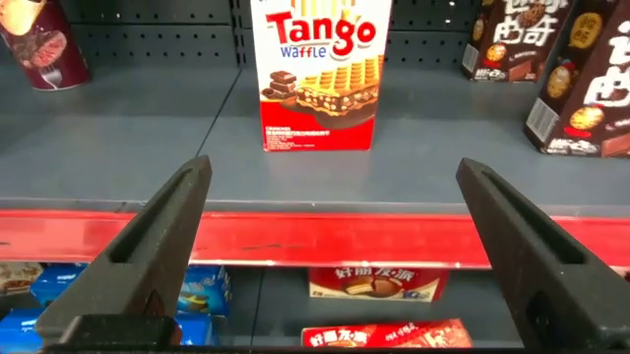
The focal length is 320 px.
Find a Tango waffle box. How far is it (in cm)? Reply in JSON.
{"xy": [320, 37], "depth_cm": 23.3}
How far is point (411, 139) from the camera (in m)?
0.317
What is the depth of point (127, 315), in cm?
6.1
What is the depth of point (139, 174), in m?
0.274
